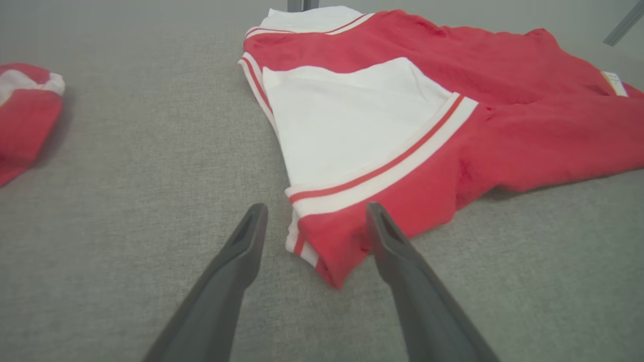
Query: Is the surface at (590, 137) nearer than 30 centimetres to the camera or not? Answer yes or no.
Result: Yes.
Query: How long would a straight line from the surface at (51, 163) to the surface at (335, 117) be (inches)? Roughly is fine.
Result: 7 inches.
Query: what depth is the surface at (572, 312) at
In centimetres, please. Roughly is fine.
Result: 12 centimetres.
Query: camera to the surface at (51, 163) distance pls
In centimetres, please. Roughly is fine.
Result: 14 centimetres.
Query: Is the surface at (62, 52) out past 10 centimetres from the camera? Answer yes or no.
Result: Yes.
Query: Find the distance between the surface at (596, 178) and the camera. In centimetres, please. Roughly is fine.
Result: 18 centimetres.
